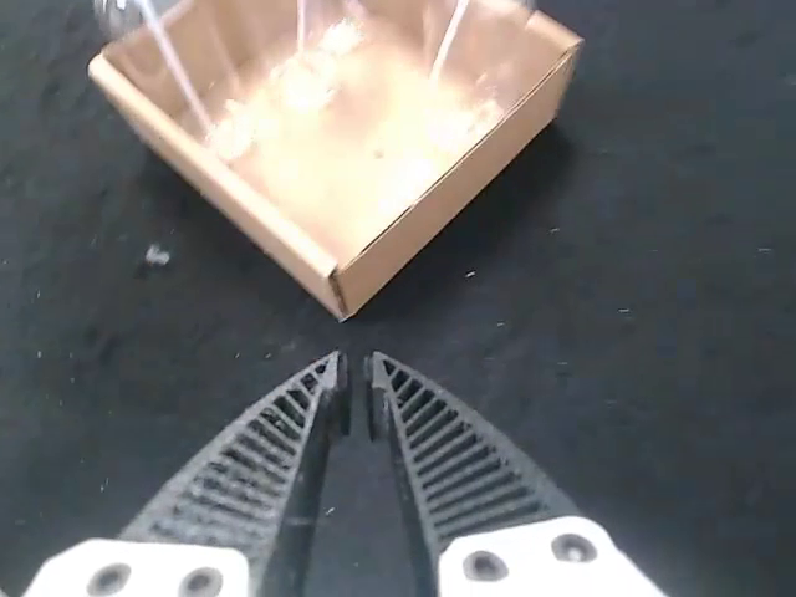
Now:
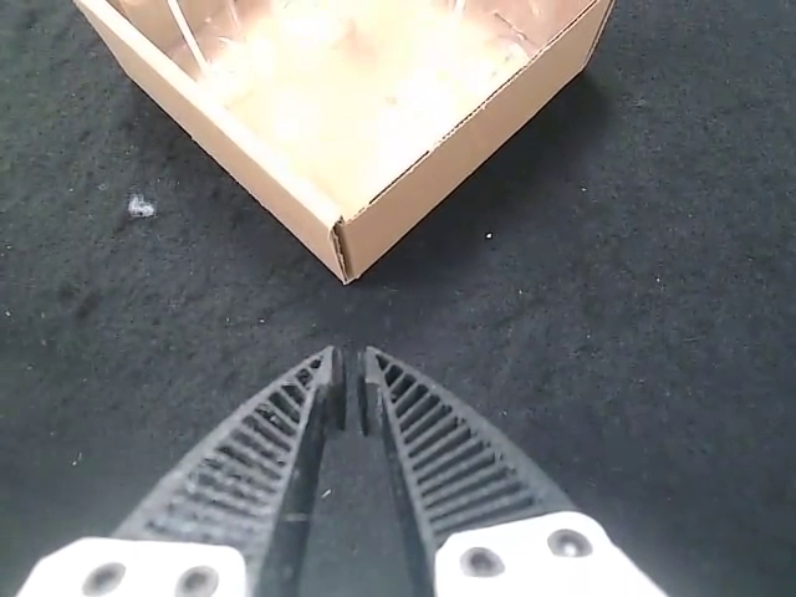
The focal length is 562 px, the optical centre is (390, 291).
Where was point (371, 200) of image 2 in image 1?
[361, 251]
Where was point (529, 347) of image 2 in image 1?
[509, 373]
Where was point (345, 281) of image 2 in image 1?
[341, 319]
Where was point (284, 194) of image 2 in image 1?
[286, 245]
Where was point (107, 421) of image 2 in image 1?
[131, 451]
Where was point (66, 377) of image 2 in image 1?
[93, 412]
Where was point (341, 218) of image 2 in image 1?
[335, 267]
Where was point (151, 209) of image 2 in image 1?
[166, 257]
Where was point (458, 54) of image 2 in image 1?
[439, 110]
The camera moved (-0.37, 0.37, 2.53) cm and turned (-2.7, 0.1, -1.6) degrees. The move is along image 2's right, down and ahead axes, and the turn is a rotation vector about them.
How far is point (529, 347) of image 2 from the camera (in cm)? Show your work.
In image 1: (509, 373)
Lens distortion: small
Corrected for the turn = (509, 373) rotated by (2.7, -0.1, 1.6) degrees = (505, 349)
Shift in x = 505 − 529 = -24 px
Pixels from centre = 505 − 390 = 115 px
Depth = (focal length × move right − pixels from centre × move ahead) / shift = (562 × (-0.37) − 115 × 2.53) / (-24) = (-207.94 − 290.95) / (-24) = -498.89 / (-24) = 20.8 cm
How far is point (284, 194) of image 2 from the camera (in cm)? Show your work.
In image 1: (286, 245)
Lens distortion: small
Corrected for the turn = (286, 245) rotated by (2.7, -0.1, 1.6) degrees = (286, 215)
Shift in y = 215 − 194 = 21 px
Pixels from centre = 215 − 291 = -76 px
Depth = (focal length × move down − pixels from centre × move ahead) / shift = (562 × 0.37 − (-76) × 2.53) / 21 = (207.94 − (-192.28)) / 21 = 400.22 / 21 = 19.1 cm
